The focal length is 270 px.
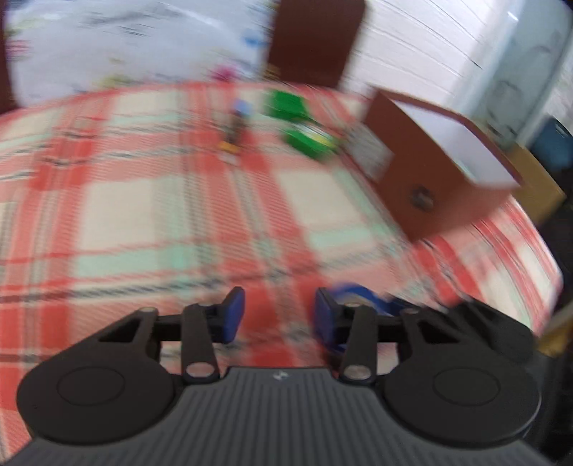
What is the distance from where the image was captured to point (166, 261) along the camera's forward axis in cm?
18.3

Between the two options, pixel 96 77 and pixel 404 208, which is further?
pixel 96 77

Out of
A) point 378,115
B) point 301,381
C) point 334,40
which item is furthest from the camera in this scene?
point 334,40

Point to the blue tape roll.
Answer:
(362, 298)

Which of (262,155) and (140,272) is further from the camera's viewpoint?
(262,155)

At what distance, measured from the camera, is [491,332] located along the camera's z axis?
130 millimetres

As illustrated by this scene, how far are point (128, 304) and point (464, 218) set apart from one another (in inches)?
14.28

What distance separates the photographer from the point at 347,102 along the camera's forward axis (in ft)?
1.52

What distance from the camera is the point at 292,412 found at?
4.7 cm

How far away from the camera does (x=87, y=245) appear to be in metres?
0.17

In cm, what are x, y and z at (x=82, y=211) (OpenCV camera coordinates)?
(-17.2, -1.6, 18.8)

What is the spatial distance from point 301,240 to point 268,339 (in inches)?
3.67

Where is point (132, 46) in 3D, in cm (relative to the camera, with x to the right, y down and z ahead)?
(-23.3, -29.5, 30.3)

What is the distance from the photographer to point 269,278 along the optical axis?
0.20 meters

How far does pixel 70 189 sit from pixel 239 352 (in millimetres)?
214

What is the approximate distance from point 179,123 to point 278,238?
19.6 centimetres

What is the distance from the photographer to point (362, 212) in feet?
0.91

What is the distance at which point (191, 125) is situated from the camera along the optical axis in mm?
297
